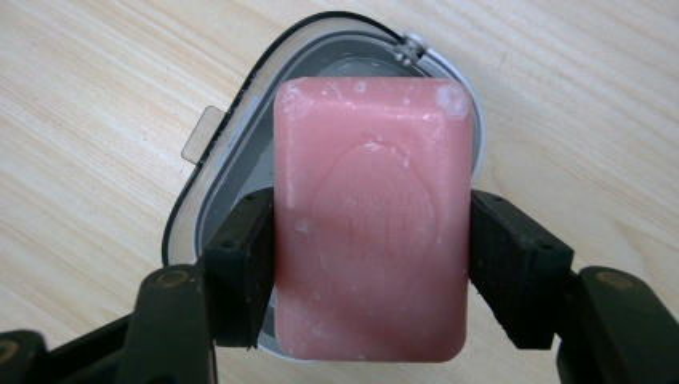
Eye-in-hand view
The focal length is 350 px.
what depth is the pink soap bar at
(A) 0.02 m (B) 0.01 m (C) 0.04 m (D) 0.08 m
=> D
Find the true width of the pink soap bar.
(A) 0.09 m (B) 0.03 m (C) 0.05 m
=> C
Give me a length estimate for the pink soap bar.
(A) 0.02 m (B) 0.12 m (C) 0.07 m (D) 0.04 m
=> C
